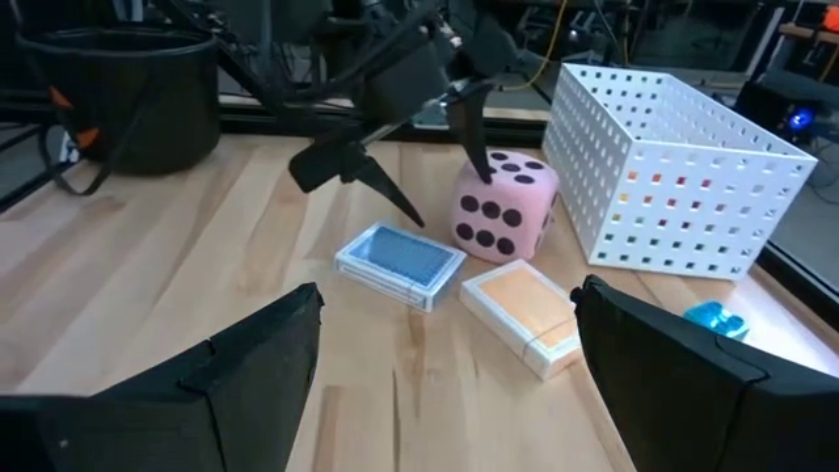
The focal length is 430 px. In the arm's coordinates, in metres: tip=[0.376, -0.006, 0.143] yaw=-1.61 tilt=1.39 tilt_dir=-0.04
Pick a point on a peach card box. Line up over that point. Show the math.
Peach card box: at (519, 303)
Where the gripper would land: below the image
Offset right in the image ≈ 0.070 m
Offset up in the image ≈ 0.161 m
Image right, in the arm's axes = (cos(yaw), sin(yaw)) = (cos(-1.61), sin(-1.61)) = (-0.039, -0.999)
Image up, in the arm's axes = (-sin(yaw), cos(yaw)) = (0.999, -0.039)
Move = offset right · image right + offset up · image up = 0.070 · (-0.039, -0.999) + 0.161 · (0.999, -0.039) = (0.158, -0.076) m
New position = tip + move = (0.376, -0.006) + (0.158, -0.076) = (0.534, -0.082) m
Distance to move = √(0.158² + (-0.076)²) = 0.175 m
Lined up to begin with (within 0.02 m)? 0.175 ≥ 0.02, so no
